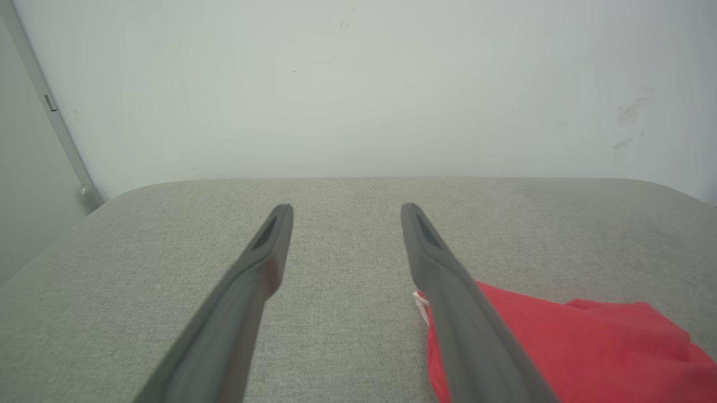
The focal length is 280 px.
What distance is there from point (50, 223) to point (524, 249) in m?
0.94

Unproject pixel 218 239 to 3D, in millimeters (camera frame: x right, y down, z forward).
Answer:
(-167, 60, 333)

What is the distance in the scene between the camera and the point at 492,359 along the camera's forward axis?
5.3 cm

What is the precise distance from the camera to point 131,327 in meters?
0.23

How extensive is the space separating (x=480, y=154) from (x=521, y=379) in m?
0.72

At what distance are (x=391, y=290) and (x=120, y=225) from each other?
1.221 ft

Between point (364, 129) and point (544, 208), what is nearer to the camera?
point (544, 208)

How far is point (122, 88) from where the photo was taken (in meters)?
0.59

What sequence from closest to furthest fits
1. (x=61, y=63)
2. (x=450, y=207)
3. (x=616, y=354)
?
1. (x=616, y=354)
2. (x=450, y=207)
3. (x=61, y=63)

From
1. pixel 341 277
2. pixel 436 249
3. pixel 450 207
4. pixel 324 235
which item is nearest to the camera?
pixel 436 249

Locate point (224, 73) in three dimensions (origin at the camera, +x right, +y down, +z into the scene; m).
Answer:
(-0.284, -0.253, 0.590)

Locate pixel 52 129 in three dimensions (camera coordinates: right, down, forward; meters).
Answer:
(-0.698, -0.141, 0.599)

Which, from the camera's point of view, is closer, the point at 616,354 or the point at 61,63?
the point at 616,354

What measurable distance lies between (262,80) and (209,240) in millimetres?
404

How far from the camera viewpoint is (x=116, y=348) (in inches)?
8.41

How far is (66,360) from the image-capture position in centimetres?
20.4

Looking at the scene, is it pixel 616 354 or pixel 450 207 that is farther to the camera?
pixel 450 207

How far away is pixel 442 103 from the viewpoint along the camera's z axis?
637mm

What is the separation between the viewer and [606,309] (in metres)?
0.23

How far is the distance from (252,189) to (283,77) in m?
0.28

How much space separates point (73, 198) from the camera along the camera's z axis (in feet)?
2.16

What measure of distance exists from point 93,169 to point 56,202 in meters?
0.12

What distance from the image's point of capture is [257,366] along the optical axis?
20.6 centimetres
